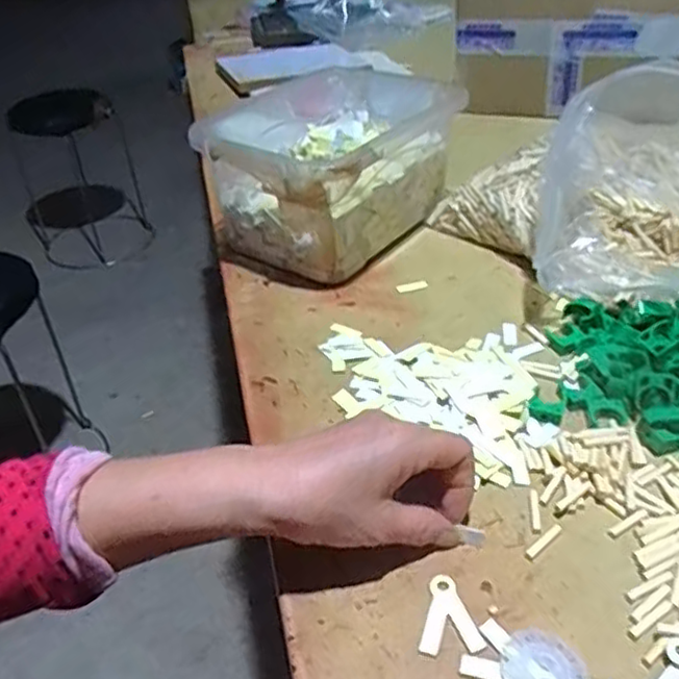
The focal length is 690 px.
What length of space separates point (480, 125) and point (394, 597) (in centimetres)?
64.4

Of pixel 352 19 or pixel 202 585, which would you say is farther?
pixel 352 19

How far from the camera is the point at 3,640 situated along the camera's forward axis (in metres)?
1.069

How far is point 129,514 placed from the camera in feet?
1.071

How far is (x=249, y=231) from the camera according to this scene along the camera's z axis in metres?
0.643

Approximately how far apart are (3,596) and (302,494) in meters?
0.147

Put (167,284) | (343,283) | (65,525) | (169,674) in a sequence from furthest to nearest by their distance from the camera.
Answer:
1. (167,284)
2. (169,674)
3. (343,283)
4. (65,525)

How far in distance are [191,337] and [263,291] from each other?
116.7 cm

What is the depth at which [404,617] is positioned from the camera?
360 millimetres

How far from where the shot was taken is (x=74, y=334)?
5.573 ft

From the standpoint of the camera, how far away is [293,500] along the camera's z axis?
13.32 inches

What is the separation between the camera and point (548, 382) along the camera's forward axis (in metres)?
0.499

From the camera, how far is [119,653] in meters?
1.078

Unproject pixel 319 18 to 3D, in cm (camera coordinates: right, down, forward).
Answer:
(-3.8, -59.8, 128.5)

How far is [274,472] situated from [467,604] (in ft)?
0.414

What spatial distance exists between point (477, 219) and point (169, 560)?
2.761 ft

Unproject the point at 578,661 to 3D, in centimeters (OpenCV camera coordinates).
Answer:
(11.6, 15.6, 33.4)

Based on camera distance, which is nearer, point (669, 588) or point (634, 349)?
point (669, 588)

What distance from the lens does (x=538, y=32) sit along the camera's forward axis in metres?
0.870

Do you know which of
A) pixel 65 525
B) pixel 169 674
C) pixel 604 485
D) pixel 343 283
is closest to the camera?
pixel 65 525

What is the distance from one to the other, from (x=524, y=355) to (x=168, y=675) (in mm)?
836

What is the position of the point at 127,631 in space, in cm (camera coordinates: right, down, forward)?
(-33.8, 46.6, 110.1)

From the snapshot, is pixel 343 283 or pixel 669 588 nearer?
pixel 669 588
